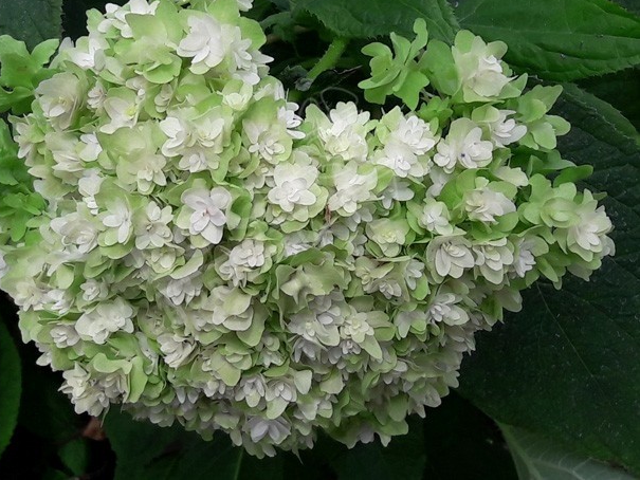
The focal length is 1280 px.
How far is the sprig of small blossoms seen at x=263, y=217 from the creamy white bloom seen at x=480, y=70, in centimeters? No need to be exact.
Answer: ~7 centimeters
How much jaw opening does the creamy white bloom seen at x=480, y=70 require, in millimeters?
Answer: Around 17 millimeters across.
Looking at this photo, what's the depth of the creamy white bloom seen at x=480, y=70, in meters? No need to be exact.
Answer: It's 0.34 meters away.
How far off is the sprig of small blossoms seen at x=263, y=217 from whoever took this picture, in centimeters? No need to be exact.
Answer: The camera is 33 centimeters from the sprig of small blossoms seen at x=263, y=217.
